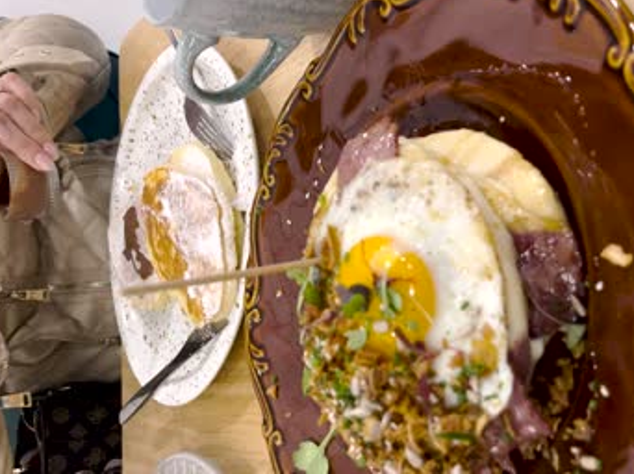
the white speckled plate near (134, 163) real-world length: 0.25 metres
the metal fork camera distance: 0.88 metres
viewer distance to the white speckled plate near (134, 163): 0.98 metres
